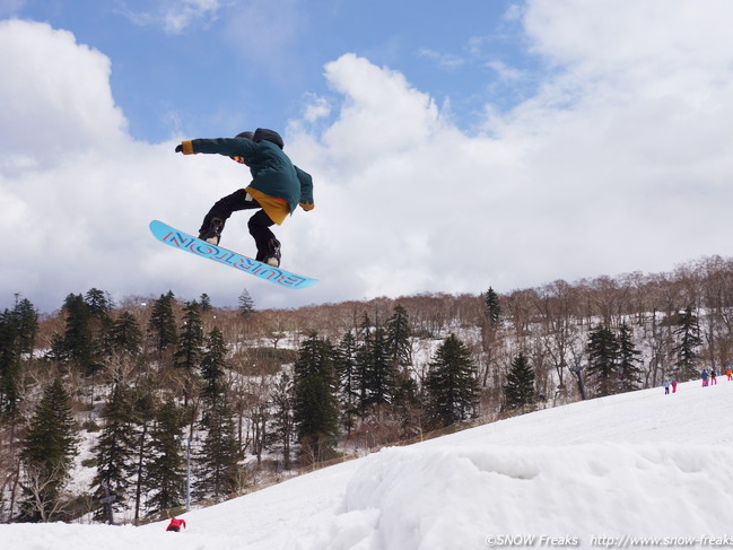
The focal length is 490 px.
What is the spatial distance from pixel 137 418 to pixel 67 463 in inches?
193

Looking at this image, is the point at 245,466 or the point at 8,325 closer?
the point at 245,466

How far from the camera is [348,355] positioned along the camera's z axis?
2092 inches

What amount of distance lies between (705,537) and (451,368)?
39.7 m

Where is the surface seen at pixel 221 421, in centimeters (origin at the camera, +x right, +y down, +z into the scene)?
(-1131, 1149, 3784)

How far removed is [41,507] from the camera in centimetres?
2770

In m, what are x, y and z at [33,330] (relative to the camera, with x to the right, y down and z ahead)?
(-41.90, 6.97, 60.65)

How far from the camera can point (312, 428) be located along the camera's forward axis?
135 feet

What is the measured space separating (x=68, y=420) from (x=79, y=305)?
85.1 feet

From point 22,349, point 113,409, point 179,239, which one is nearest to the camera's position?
point 179,239

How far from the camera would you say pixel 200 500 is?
35.6m

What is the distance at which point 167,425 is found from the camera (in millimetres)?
34411

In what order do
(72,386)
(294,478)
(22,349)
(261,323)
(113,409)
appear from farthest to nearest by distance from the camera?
1. (261,323)
2. (22,349)
3. (72,386)
4. (113,409)
5. (294,478)

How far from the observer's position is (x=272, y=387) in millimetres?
55004

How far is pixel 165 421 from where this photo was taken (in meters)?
34.5

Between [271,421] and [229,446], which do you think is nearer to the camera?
[229,446]

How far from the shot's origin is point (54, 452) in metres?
30.9

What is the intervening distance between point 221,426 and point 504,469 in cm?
3764

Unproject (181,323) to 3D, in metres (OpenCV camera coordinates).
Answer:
(-25.92, 6.81, 67.66)

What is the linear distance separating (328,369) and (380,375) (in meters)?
6.29

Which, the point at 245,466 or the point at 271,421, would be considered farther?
the point at 271,421

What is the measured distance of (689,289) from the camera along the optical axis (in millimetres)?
74165

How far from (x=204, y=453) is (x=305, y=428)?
8378mm
